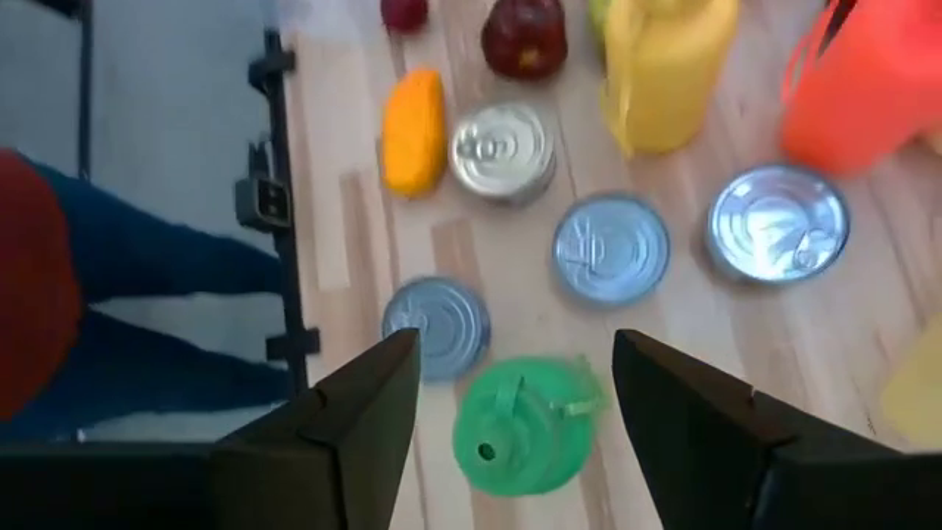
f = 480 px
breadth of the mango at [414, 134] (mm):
57
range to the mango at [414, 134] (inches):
16.2
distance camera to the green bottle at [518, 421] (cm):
20.4
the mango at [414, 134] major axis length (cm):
11.3
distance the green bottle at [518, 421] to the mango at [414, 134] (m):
0.282
